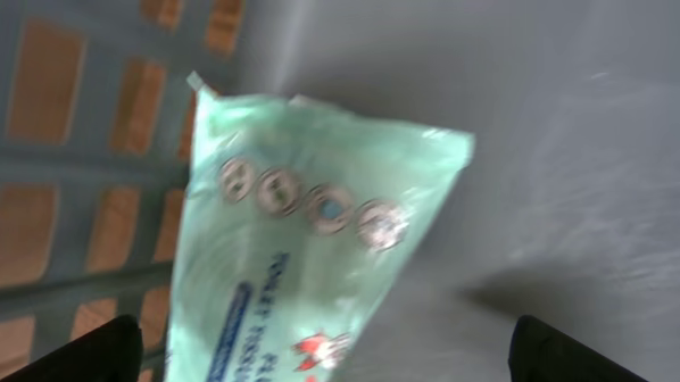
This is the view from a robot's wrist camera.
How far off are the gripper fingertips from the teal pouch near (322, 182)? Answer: 4.0 centimetres
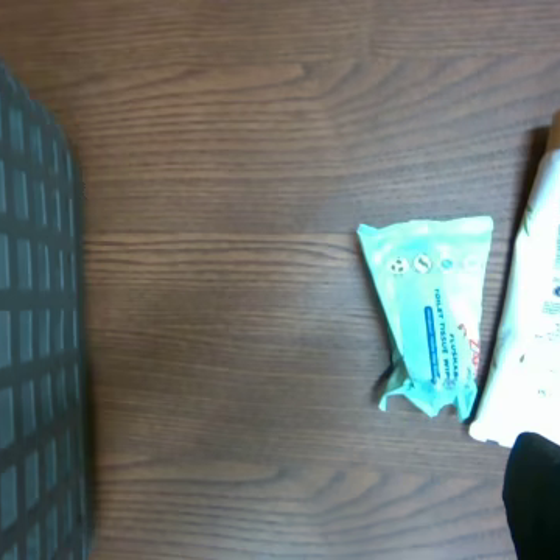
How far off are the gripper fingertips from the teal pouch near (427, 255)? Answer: 26.2 centimetres
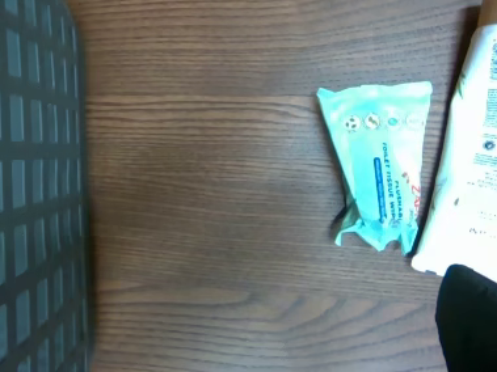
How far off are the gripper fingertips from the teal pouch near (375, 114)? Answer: 26.2 centimetres
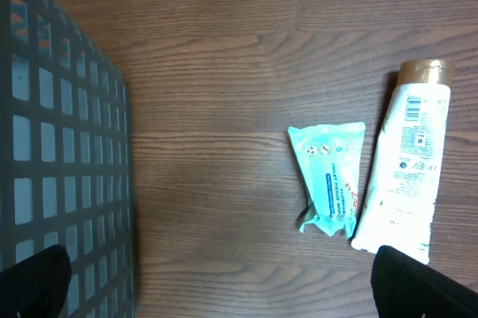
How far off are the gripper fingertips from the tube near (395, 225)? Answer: 28.8 centimetres
